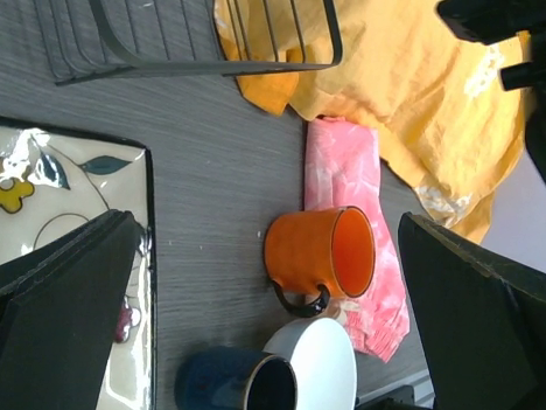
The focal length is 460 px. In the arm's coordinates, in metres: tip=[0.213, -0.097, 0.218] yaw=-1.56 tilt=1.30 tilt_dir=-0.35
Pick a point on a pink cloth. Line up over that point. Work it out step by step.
Pink cloth: pixel (341, 171)
Spot straight below the gripper: (3, 244)
Gap right in the picture ~ 0.351 m
Gap up in the picture ~ 0.102 m
Picture right, in the arm's axes = (cos(yaw), sin(yaw)) = (cos(-1.56), sin(-1.56)) = (0.011, -1.000)
Picture up, in the arm's axes = (-sin(yaw), cos(yaw)) = (1.000, 0.011)
Move = gap right * picture right + gap up * picture up = 0.351 * (0.011, -1.000) + 0.102 * (1.000, 0.011) = (0.106, -0.350) m
Target = tip + move = (0.213, -0.097) + (0.106, -0.350) = (0.319, -0.447) m
Distance to move = sqrt(0.106**2 + (-0.350)**2) = 0.366 m
Lined up before the move (within 0.02 m)? 0.366 >= 0.02, so no
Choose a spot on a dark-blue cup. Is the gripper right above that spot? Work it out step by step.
Dark-blue cup: pixel (235, 393)
Spot straight below the gripper: (3, 244)
Gap right in the picture ~ 0.144 m
Gap up in the picture ~ -0.099 m
Picture right, in the arm's axes = (cos(yaw), sin(yaw)) = (cos(-1.56), sin(-1.56)) = (0.011, -1.000)
Picture up, in the arm's axes = (-sin(yaw), cos(yaw)) = (1.000, 0.011)
Move = gap right * picture right + gap up * picture up = 0.144 * (0.011, -1.000) + (-0.099) * (1.000, 0.011) = (-0.097, -0.145) m
Target = tip + move = (0.213, -0.097) + (-0.097, -0.145) = (0.116, -0.242) m
Distance to move = sqrt((-0.097)**2 + (-0.145)**2) = 0.174 m
Lined up (within 0.02 m)? 0.174 >= 0.02, so no
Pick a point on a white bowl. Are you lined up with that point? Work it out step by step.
White bowl: pixel (317, 348)
Spot straight below the gripper: (3, 244)
Gap right in the picture ~ 0.266 m
Gap up in the picture ~ -0.085 m
Picture right, in the arm's axes = (cos(yaw), sin(yaw)) = (cos(-1.56), sin(-1.56)) = (0.011, -1.000)
Picture up, in the arm's axes = (-sin(yaw), cos(yaw)) = (1.000, 0.011)
Move = gap right * picture right + gap up * picture up = 0.266 * (0.011, -1.000) + (-0.085) * (1.000, 0.011) = (-0.082, -0.267) m
Target = tip + move = (0.213, -0.097) + (-0.082, -0.267) = (0.131, -0.364) m
Distance to move = sqrt((-0.082)**2 + (-0.267)**2) = 0.279 m
Lined up (within 0.02 m)? 0.279 >= 0.02, so no
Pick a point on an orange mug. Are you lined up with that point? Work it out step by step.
Orange mug: pixel (320, 255)
Spot straight below the gripper: (3, 244)
Gap right in the picture ~ 0.257 m
Gap up in the picture ~ 0.000 m
Picture right, in the arm's axes = (cos(yaw), sin(yaw)) = (cos(-1.56), sin(-1.56)) = (0.011, -1.000)
Picture up, in the arm's axes = (-sin(yaw), cos(yaw)) = (1.000, 0.011)
Move = gap right * picture right + gap up * picture up = 0.257 * (0.011, -1.000) + 0.000 * (1.000, 0.011) = (0.003, -0.257) m
Target = tip + move = (0.213, -0.097) + (0.003, -0.257) = (0.216, -0.354) m
Distance to move = sqrt(0.003**2 + (-0.257)**2) = 0.257 m
Lined up (within 0.02 m)? 0.257 >= 0.02, so no
